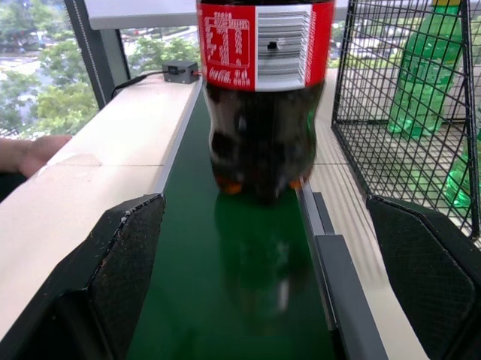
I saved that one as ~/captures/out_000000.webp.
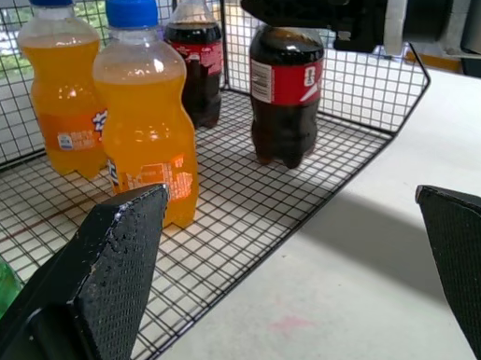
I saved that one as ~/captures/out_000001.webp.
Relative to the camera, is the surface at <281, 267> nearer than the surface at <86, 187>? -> Yes.
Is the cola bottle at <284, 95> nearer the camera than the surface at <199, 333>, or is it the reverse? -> The surface at <199, 333> is nearer.
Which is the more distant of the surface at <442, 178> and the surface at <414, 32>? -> The surface at <442, 178> lies farther out.
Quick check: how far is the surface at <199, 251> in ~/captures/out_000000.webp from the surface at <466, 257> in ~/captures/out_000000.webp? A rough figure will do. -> Around 11 cm, point to point.
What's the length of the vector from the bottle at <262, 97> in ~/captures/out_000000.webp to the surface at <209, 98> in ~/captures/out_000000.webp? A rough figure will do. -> It comes to 3 cm.
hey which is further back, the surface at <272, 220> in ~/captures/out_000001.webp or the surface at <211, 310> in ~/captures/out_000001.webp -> The surface at <272, 220> in ~/captures/out_000001.webp is the farther one.
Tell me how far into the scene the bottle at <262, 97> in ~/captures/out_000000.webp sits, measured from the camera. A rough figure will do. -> Maybe 14 cm.
